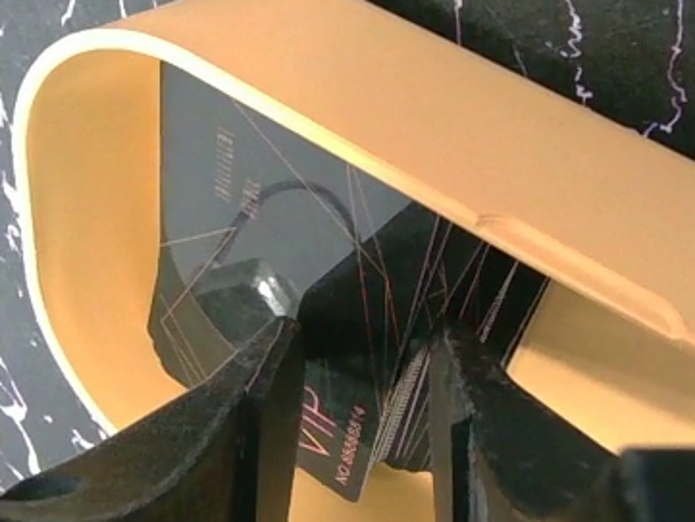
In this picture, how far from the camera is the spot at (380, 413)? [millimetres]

Depth: 145 millimetres.

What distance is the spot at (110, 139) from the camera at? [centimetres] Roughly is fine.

15 centimetres or so.

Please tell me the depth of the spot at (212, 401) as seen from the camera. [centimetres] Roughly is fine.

About 10 centimetres.

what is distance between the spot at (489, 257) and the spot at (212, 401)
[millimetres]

It comes to 50 millimetres.

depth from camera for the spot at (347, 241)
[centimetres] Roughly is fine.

Its depth is about 14 centimetres.

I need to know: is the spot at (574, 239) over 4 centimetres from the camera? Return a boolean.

True

